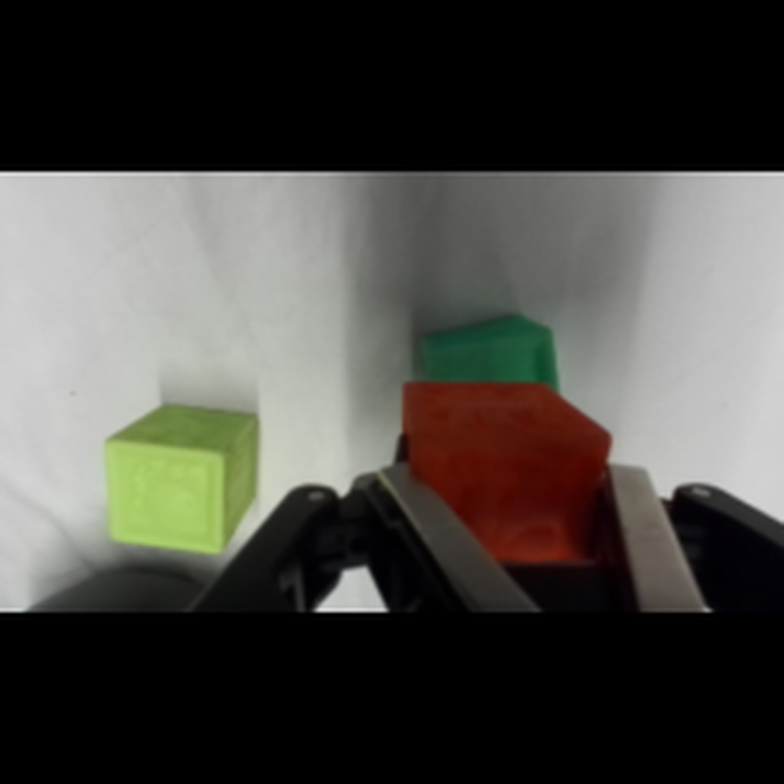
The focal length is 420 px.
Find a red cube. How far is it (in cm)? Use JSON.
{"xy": [519, 467], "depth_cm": 11.2}
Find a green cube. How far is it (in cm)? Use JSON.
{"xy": [180, 477], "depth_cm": 19.9}
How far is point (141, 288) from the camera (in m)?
0.22
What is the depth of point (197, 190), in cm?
20.9
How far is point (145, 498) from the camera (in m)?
0.20
